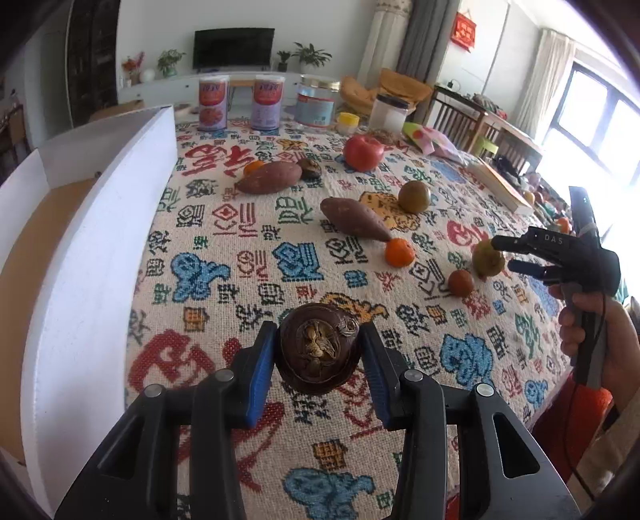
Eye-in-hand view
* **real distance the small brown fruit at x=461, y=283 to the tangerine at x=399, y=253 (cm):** 8.0
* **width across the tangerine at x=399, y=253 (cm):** 3.3
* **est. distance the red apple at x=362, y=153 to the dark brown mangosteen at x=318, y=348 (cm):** 34.8
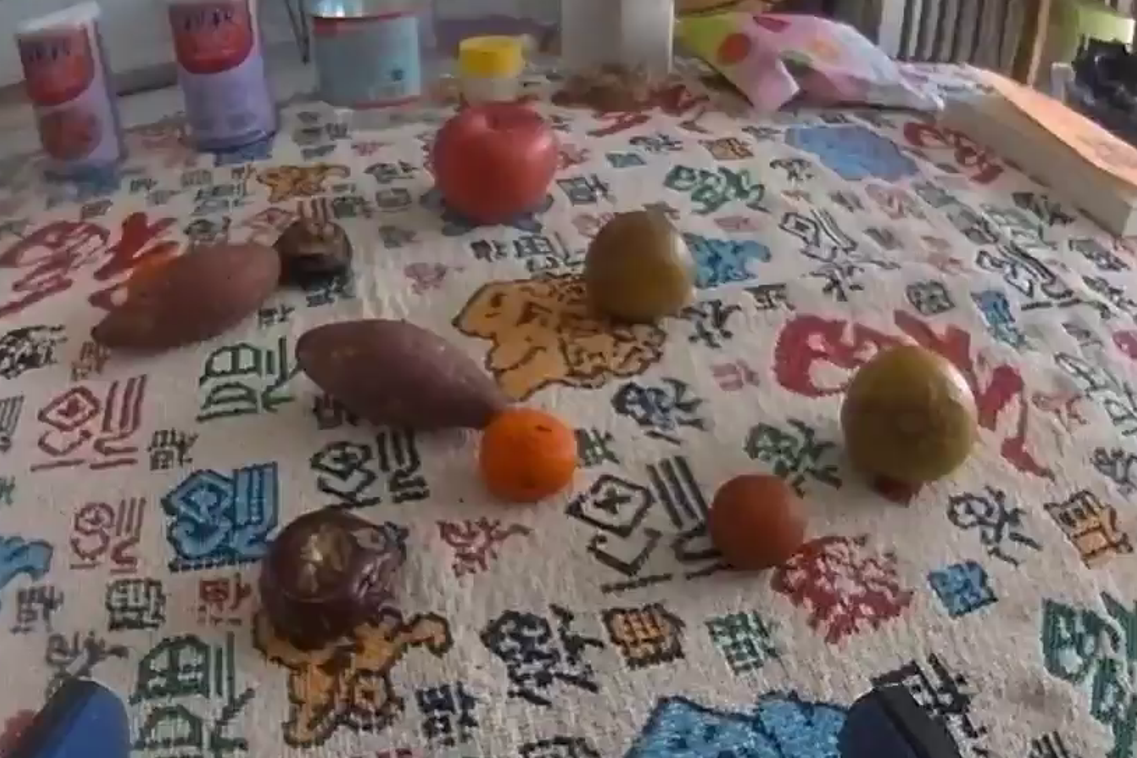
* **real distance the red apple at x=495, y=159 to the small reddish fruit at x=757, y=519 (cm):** 24.9
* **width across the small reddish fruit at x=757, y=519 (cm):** 3.1
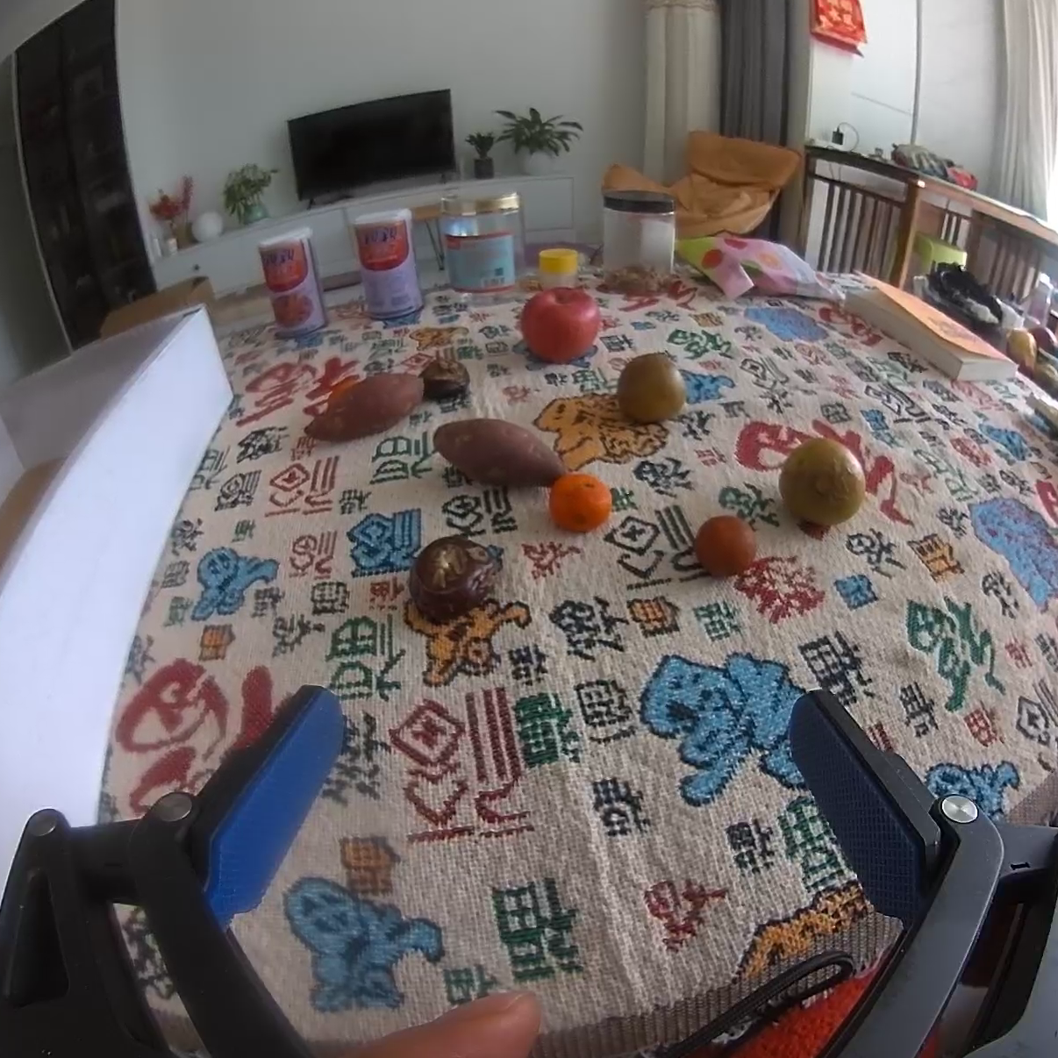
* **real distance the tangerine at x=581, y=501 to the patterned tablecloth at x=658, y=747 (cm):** 13.2
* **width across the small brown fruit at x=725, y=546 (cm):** 3.2
